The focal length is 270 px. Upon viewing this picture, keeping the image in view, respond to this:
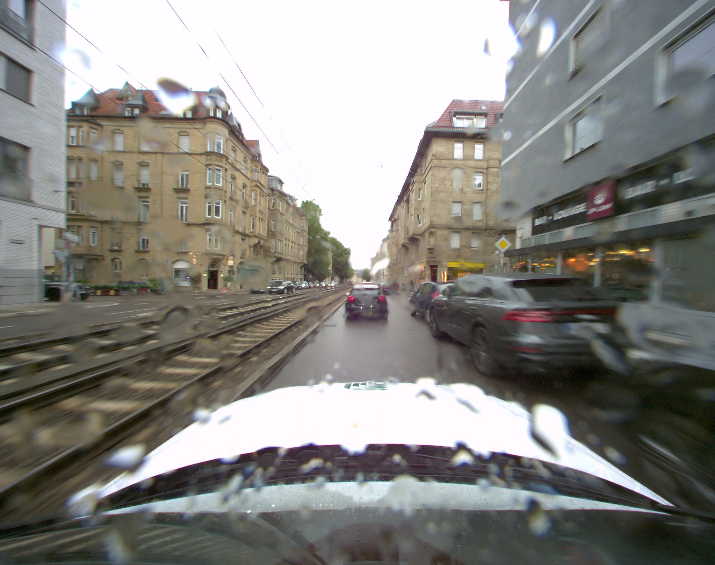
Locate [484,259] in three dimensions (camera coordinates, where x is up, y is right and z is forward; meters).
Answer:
(2.30, 13.08, 28.63)

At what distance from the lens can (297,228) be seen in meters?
62.7

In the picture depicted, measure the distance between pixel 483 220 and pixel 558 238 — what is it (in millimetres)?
20289

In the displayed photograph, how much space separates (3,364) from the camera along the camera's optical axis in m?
4.73

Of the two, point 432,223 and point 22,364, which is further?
point 432,223

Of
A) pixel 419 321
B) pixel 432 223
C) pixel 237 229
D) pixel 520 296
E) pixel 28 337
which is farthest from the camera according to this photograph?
pixel 237 229

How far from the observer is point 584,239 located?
805 cm

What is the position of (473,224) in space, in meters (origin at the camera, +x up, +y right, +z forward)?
(5.87, 11.71, 28.29)

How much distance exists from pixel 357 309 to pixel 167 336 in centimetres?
608

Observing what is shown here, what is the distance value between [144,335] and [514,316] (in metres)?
8.01

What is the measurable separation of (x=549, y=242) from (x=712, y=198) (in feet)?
13.8

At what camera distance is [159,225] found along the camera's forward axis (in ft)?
94.7

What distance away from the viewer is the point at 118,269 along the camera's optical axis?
29439mm

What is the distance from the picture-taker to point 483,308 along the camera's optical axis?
432cm

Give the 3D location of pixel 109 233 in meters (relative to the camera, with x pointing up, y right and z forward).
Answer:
(5.11, -27.53, 29.07)

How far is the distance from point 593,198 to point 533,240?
3216mm

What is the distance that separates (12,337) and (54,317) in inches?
236

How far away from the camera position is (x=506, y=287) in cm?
415

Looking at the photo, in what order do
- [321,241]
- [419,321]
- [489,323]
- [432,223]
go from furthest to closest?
[321,241] → [432,223] → [419,321] → [489,323]

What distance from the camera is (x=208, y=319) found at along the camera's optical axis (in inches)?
416

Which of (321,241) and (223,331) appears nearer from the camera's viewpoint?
(223,331)

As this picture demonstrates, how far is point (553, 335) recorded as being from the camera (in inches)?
140

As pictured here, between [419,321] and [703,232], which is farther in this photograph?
[419,321]
